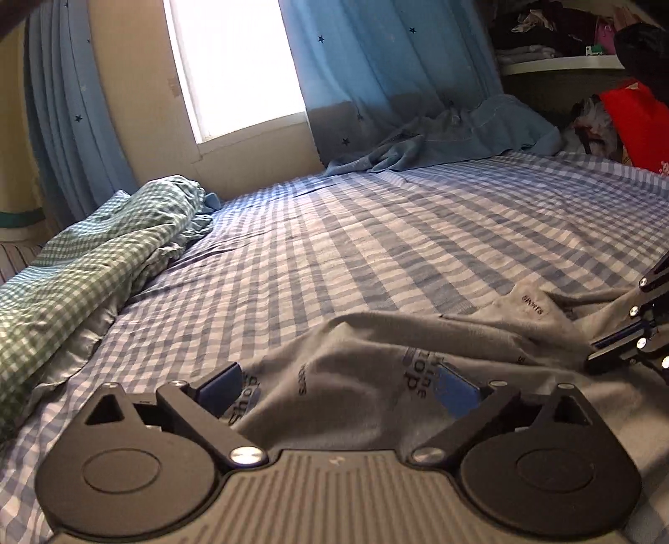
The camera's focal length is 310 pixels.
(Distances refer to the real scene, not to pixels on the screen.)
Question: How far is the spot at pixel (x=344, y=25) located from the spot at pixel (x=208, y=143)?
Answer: Approx. 78.6 centimeters

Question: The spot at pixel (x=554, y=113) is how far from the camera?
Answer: Approx. 88.9 centimeters

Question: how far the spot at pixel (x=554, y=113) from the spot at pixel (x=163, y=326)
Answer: Approx. 146.8 centimeters

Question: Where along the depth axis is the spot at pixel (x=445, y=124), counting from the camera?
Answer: Approx. 116.1 centimeters

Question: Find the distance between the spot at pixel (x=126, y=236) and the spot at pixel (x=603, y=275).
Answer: Approx. 81.9 centimeters

